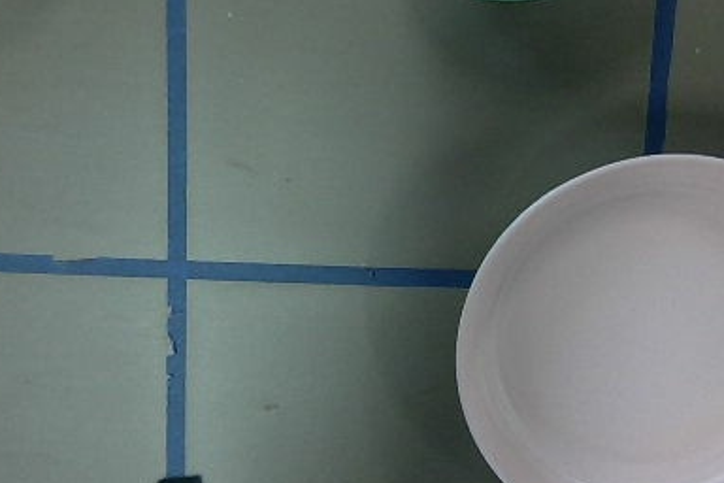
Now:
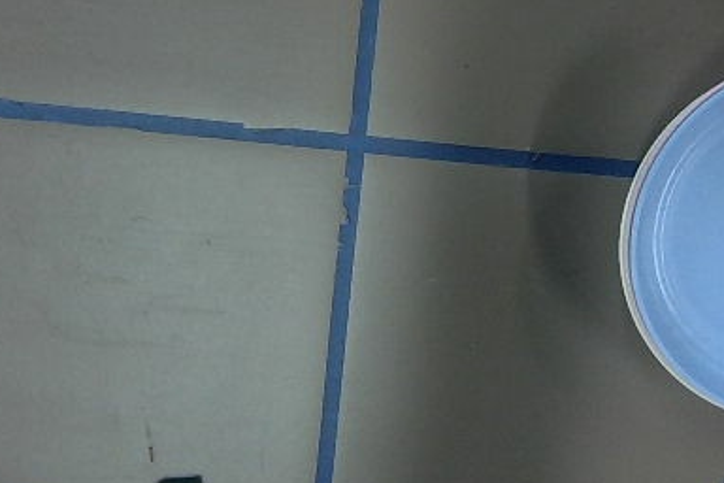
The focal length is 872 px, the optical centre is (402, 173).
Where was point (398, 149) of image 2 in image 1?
[223, 273]
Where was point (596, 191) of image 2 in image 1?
[443, 305]
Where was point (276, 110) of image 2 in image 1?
[86, 239]
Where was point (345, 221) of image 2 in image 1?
[172, 352]
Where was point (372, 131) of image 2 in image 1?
[192, 255]
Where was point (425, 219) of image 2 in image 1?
[257, 346]
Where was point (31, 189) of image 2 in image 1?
out of view
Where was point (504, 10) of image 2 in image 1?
[323, 117]
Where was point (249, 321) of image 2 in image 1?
[79, 463]
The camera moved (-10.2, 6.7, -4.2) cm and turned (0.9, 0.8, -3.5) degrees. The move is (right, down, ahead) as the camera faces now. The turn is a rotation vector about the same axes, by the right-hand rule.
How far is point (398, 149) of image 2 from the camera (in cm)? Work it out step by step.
Match in image 1: (223, 273)
Lens distortion: small
Corrected for the turn = (223, 273) rotated by (-0.9, -0.8, 3.5) degrees = (204, 276)
Parallax in x = 204 - 398 = -194 px
Pixels from centre = 204 - 402 = -198 px
Depth = (focal length × move right - pixels from centre × move ahead) / parallax = (872 × (-10.2) - (-198) × (-4.2)) / (-194) = (-8894.4 - 831.6) / (-194) = -9726 / (-194) = 50.1 cm
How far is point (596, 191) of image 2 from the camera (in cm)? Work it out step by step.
Match in image 1: (443, 305)
Lens distortion: small
Corrected for the turn = (443, 305) rotated by (-0.9, -0.8, 3.5) degrees = (422, 321)
Parallax in x = 422 - 596 = -174 px
Pixels from centre = 422 - 402 = 20 px
Depth = (focal length × move right - pixels from centre × move ahead) / parallax = (872 × (-10.2) - 20 × (-4.2)) / (-174) = (-8894.4 - (-84)) / (-174) = -8810.4 / (-174) = 50.6 cm
